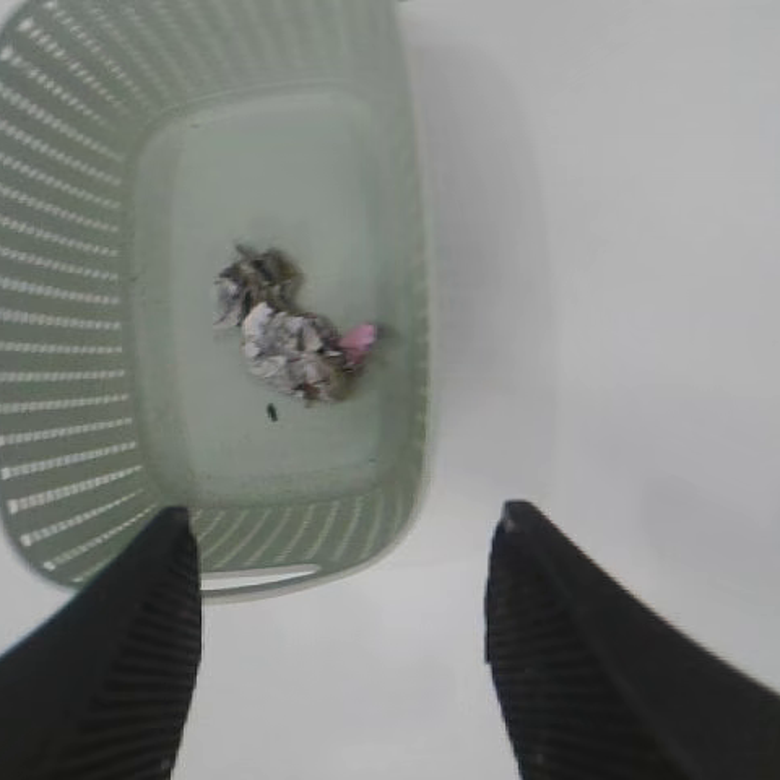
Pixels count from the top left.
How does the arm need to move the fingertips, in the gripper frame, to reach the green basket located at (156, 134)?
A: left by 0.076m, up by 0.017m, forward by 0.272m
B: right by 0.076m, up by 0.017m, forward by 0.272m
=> A: left by 0.076m, up by 0.017m, forward by 0.272m
